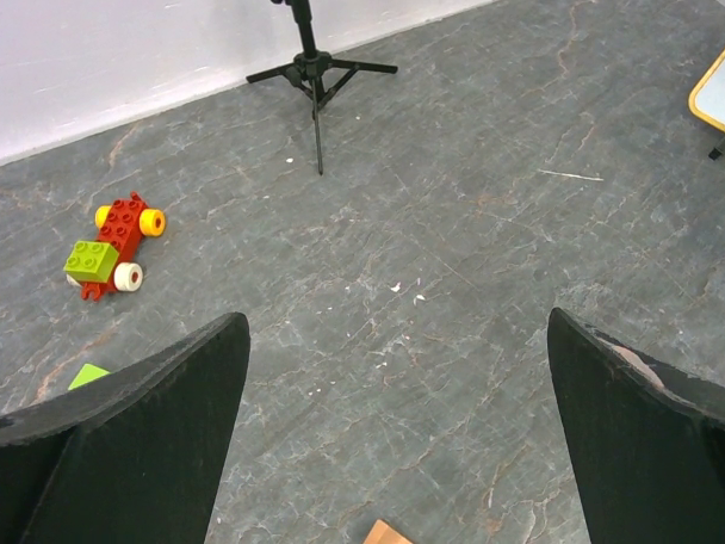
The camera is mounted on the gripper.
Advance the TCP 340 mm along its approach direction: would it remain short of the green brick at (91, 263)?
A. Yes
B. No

B

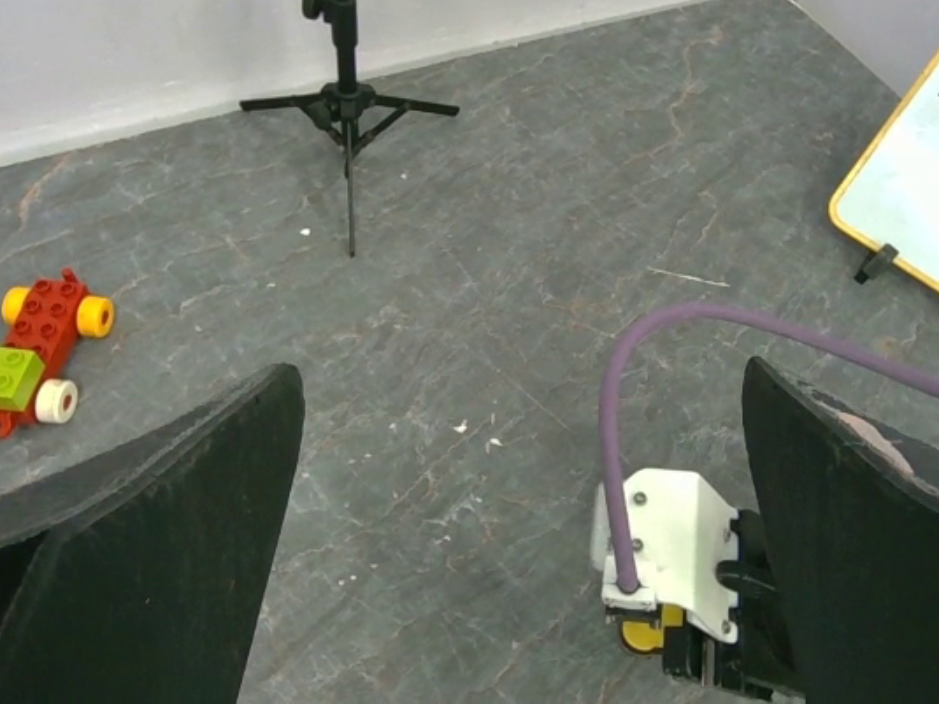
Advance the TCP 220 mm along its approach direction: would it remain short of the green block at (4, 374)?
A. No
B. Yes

A

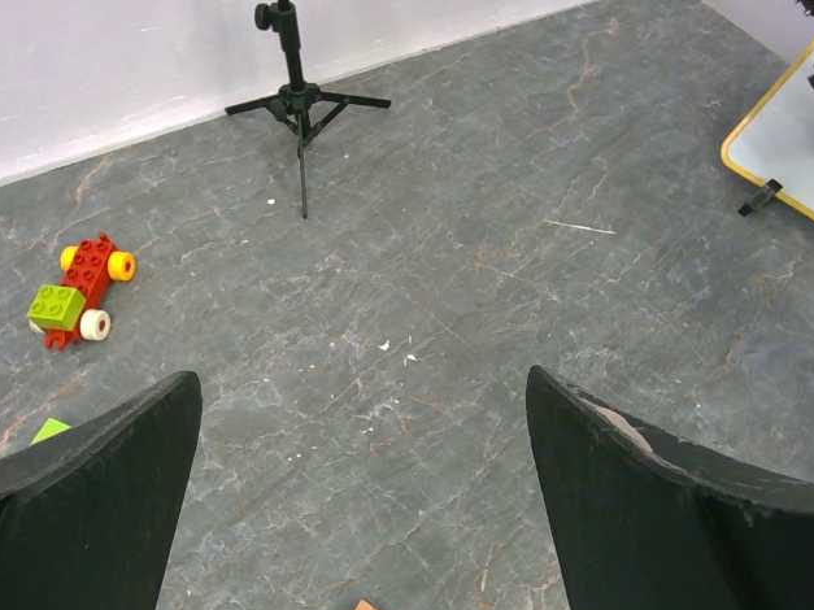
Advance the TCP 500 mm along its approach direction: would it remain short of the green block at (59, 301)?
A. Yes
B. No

B

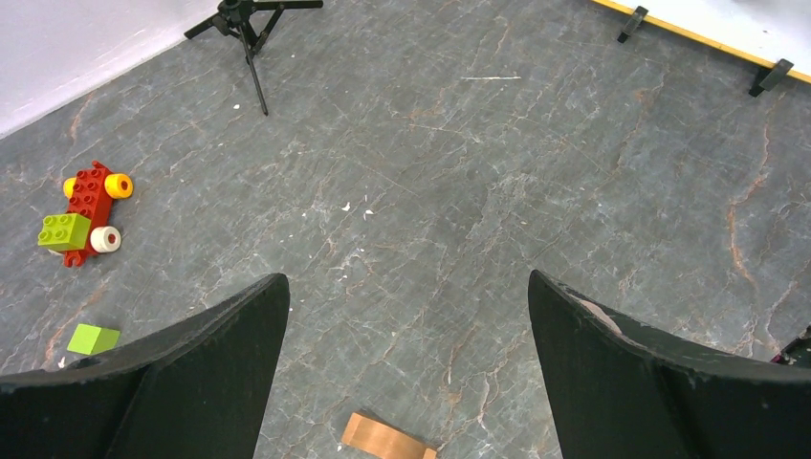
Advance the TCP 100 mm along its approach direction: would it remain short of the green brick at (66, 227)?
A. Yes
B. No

A

